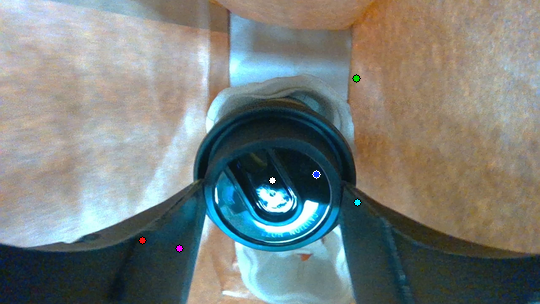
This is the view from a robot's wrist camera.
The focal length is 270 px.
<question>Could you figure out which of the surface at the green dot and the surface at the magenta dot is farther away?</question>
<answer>The surface at the green dot</answer>
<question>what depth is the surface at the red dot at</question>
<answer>77 mm</answer>
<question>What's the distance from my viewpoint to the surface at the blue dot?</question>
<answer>138 mm</answer>
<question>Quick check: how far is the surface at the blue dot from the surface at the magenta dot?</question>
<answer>72 mm</answer>
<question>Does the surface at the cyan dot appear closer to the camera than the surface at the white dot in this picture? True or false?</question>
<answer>True</answer>
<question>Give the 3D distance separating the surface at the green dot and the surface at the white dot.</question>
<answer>128 mm</answer>
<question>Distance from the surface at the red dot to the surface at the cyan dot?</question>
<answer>82 mm</answer>
